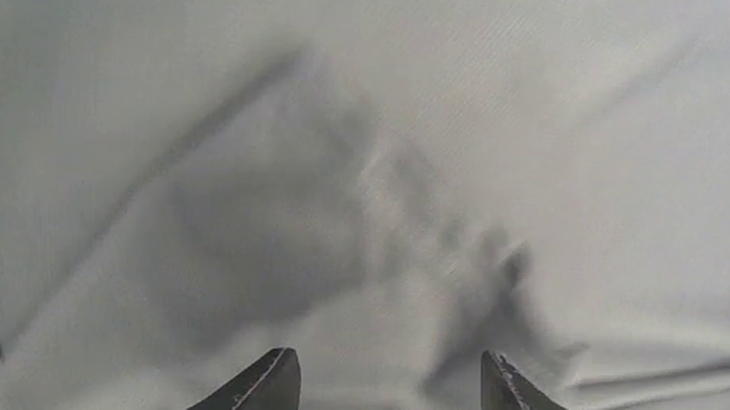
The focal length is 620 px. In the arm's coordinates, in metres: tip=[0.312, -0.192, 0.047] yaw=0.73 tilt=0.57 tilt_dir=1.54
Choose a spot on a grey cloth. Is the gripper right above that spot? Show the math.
Grey cloth: pixel (603, 144)
Spot straight below the gripper: (338, 292)
Offset right in the picture ≈ 0.092 m
Offset up in the picture ≈ 0.035 m
Picture right, in the arm's axes = (cos(yaw), sin(yaw)) = (cos(0.73), sin(0.73)) = (0.745, 0.667)
Picture up, in the arm's axes = (-sin(yaw), cos(yaw)) = (-0.667, 0.745)
Move = offset right × picture right + offset up × picture up = 0.092 × (0.745, 0.667) + 0.035 × (-0.667, 0.745) = (0.045, 0.087) m
Goal = tip + move = (0.312, -0.192) + (0.045, 0.087) = (0.357, -0.105) m
Distance to move = √(0.045² + 0.087²) = 0.098 m
Lined up (within 0.02 m)? 0.098 ≥ 0.02, so no
